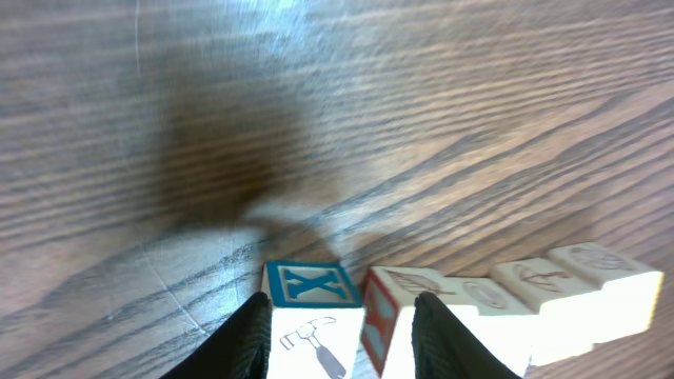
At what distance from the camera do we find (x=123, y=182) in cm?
10.5

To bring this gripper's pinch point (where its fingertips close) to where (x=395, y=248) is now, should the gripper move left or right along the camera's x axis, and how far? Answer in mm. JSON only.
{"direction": "right", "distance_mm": 24}

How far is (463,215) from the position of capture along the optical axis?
0.143 metres

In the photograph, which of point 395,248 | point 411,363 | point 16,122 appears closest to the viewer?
point 16,122

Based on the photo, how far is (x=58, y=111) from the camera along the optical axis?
0.095m

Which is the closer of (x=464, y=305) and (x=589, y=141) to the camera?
(x=464, y=305)

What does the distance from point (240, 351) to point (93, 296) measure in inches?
2.96

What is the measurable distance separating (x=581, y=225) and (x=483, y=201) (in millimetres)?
61

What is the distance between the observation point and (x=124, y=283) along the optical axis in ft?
0.372

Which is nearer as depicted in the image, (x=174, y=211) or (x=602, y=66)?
(x=174, y=211)

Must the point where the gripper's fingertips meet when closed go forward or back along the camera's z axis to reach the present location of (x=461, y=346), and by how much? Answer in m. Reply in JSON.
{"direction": "back", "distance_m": 0.030}

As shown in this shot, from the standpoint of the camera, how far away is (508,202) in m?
0.147

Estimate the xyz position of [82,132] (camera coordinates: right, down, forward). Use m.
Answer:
(-0.074, -0.017, 0.098)

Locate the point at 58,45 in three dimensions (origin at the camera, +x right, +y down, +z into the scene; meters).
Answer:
(-0.075, -0.039, 0.091)

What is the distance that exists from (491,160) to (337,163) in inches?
2.55

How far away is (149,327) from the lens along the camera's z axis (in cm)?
12.0

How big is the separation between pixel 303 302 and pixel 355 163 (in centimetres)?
5.1

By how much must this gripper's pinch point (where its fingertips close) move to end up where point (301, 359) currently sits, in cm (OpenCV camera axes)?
(-1.0, 1.8, 0.9)

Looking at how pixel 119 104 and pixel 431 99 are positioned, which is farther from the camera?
pixel 431 99

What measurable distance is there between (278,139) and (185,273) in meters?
0.056

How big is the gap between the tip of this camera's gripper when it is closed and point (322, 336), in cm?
1.4

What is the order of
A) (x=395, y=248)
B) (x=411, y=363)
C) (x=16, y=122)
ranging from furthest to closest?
(x=395, y=248), (x=411, y=363), (x=16, y=122)

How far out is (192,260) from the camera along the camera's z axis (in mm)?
117

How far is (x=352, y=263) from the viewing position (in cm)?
13.5

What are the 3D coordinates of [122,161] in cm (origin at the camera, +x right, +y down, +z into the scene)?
(-6.5, -0.9, 10.3)

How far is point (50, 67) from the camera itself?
0.302ft

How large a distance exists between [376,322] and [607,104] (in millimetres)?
135
